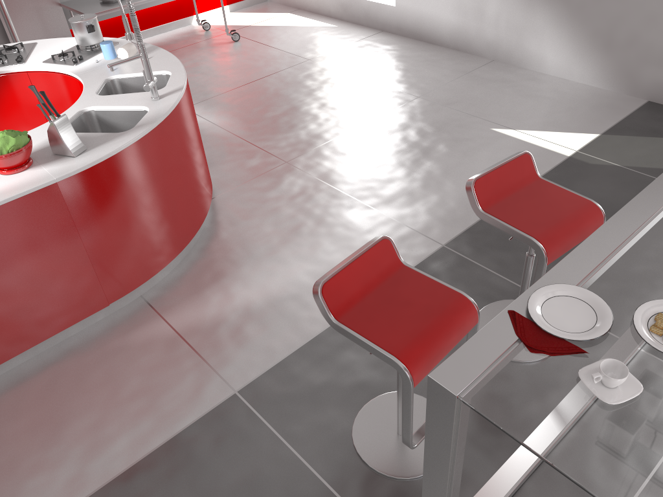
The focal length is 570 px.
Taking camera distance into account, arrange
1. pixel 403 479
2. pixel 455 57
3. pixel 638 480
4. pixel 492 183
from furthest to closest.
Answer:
pixel 455 57 > pixel 492 183 > pixel 403 479 > pixel 638 480

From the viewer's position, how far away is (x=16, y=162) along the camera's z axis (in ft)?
8.56

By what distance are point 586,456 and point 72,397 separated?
233 cm

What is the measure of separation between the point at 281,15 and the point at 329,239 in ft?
15.7

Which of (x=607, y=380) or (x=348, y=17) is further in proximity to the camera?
(x=348, y=17)

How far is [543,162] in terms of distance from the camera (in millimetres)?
4061

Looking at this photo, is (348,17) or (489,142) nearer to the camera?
(489,142)

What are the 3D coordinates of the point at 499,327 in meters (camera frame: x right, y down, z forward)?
(0.45, 0.21, 1.53)

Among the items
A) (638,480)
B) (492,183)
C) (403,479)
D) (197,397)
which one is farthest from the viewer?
(197,397)

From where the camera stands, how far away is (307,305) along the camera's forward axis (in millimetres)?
3089

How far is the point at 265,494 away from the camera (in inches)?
89.2

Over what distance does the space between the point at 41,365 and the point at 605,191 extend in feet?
11.4

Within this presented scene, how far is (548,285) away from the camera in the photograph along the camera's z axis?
5.31 ft

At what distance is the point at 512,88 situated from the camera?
16.6ft

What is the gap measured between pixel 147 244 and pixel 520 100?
3366mm

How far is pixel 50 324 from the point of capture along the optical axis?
2.88 m

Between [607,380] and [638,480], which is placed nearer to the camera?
[638,480]

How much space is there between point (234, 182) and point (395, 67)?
7.86 ft

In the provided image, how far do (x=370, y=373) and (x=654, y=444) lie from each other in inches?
61.5

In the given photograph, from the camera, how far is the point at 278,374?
108 inches

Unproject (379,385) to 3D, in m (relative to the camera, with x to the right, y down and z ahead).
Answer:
(0.22, 0.63, 2.64)

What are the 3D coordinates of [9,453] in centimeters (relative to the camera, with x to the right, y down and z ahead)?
(-140, 89, 250)

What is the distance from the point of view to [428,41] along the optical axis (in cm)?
611
